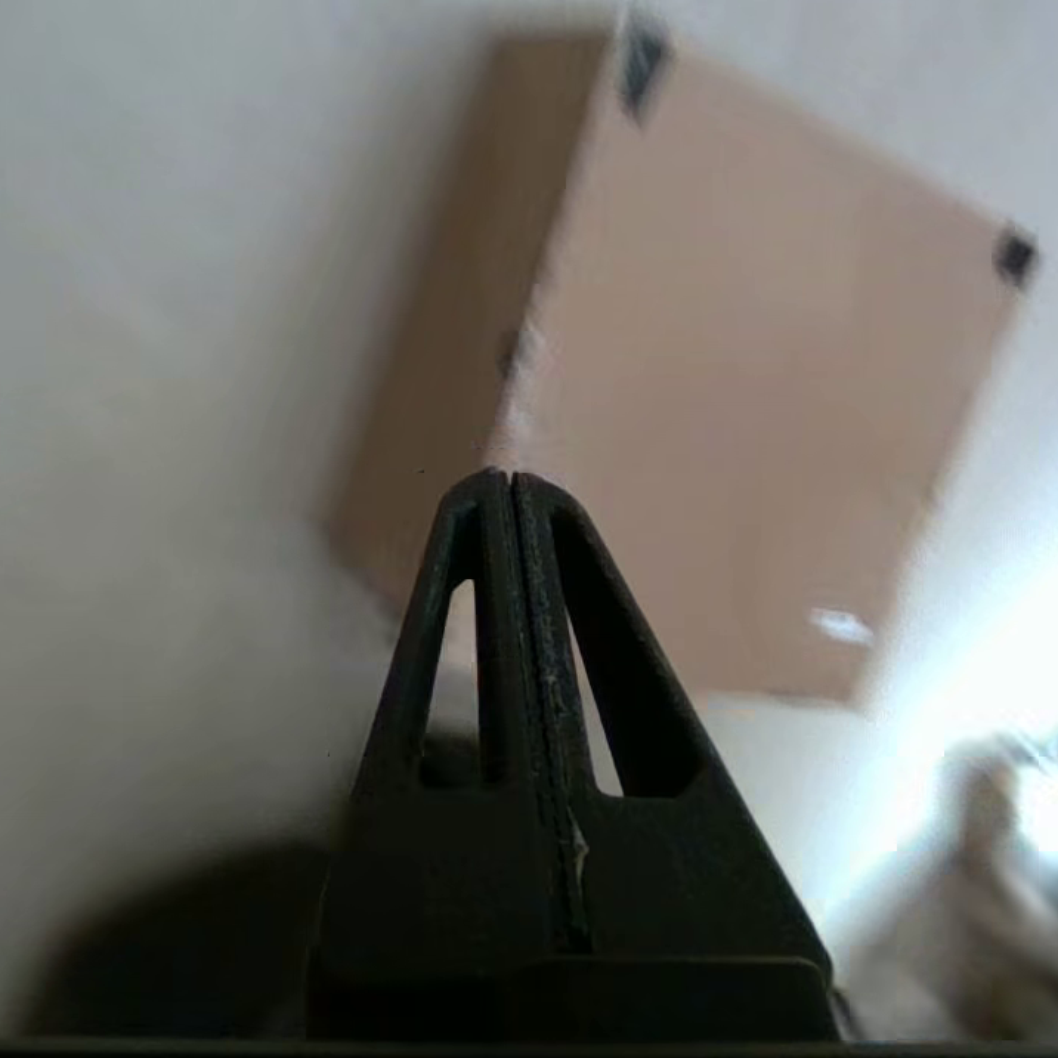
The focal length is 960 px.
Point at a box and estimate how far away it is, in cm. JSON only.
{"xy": [715, 300], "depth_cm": 48.2}
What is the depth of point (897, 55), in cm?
61.1
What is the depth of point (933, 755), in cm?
94.8
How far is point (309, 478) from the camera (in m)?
0.576
